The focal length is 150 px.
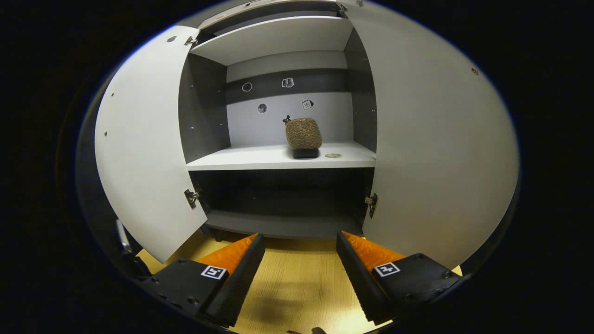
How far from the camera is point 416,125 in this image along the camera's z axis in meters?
0.12

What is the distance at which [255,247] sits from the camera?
4.44 inches

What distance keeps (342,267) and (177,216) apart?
1.477 feet

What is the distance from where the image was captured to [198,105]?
1.155ft

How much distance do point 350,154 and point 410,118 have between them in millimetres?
184

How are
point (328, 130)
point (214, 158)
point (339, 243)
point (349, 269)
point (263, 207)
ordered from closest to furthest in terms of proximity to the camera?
point (349, 269), point (339, 243), point (214, 158), point (263, 207), point (328, 130)

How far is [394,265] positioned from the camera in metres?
0.06

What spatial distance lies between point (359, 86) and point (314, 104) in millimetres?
182

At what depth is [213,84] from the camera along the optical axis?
393 millimetres

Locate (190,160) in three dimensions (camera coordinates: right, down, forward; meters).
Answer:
(-0.317, -0.034, 0.351)

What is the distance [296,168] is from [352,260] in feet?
0.73

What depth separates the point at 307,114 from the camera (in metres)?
0.49

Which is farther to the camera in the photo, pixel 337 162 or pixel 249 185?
pixel 249 185

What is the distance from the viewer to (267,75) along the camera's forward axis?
0.45m

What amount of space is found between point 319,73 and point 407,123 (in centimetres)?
44.4

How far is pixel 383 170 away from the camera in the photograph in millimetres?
230

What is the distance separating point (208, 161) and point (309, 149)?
27.4cm

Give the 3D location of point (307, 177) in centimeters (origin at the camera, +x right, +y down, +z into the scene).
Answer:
(3.7, 3.0, 56.1)

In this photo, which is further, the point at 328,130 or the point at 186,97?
the point at 328,130

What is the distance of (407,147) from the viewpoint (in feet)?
0.50

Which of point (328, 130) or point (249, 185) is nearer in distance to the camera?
point (328, 130)

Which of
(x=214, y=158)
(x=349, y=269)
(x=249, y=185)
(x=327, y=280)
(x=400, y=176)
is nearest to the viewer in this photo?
(x=349, y=269)

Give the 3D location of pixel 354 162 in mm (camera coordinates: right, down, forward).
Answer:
(107, -19, 268)
